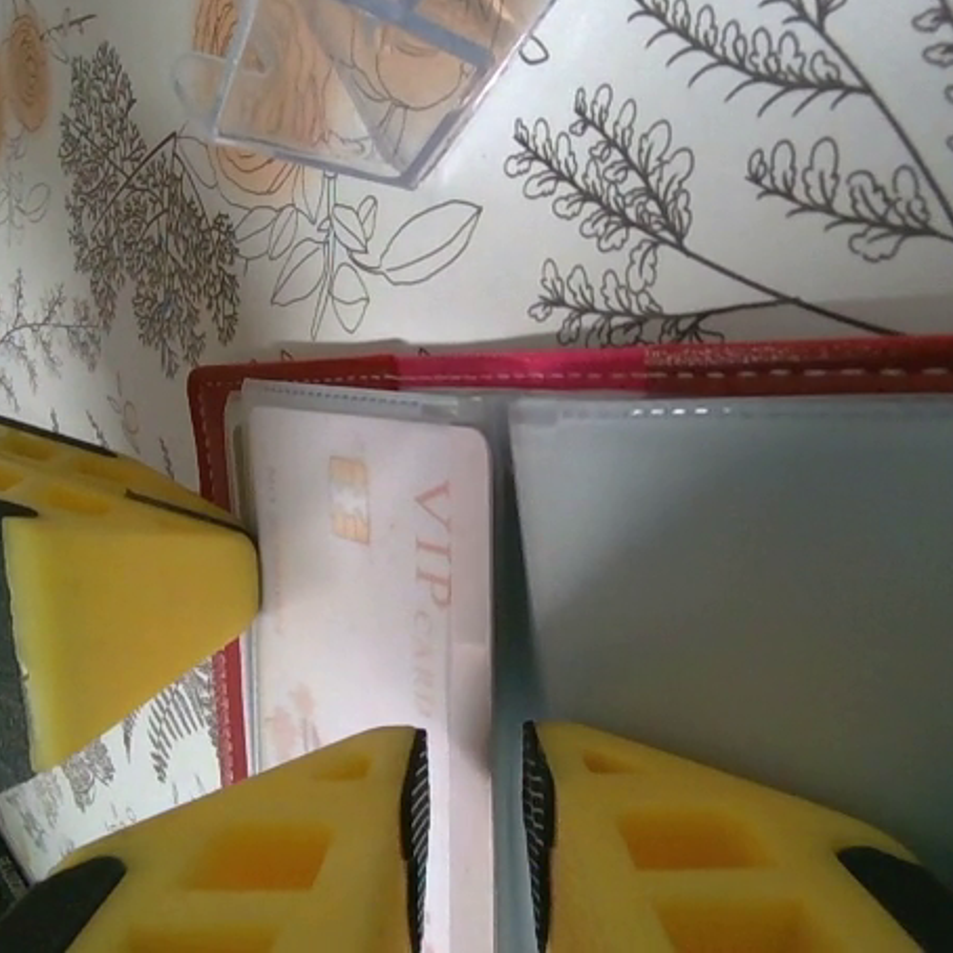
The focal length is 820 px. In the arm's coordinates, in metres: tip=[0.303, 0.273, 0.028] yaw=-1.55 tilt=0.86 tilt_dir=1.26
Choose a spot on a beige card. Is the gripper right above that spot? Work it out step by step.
Beige card: pixel (372, 506)
Spot straight below the gripper: (484, 756)
Gap right in the picture ≈ -0.022 m
Gap up in the picture ≈ 0.025 m
Picture right, in the arm's axes = (cos(yaw), sin(yaw)) = (cos(-1.55), sin(-1.55)) = (0.021, -1.000)
Picture up, in the arm's axes = (-sin(yaw), cos(yaw)) = (1.000, 0.021)
Move = gap right × picture right + gap up × picture up = -0.022 × (0.021, -1.000) + 0.025 × (1.000, 0.021) = (0.025, 0.023) m
Goal = tip + move = (0.303, 0.273) + (0.025, 0.023) = (0.328, 0.296) m
Length of the move = √(0.025² + 0.023²) = 0.034 m
Lined up (within 0.02 m)? 0.034 ≥ 0.02, so no
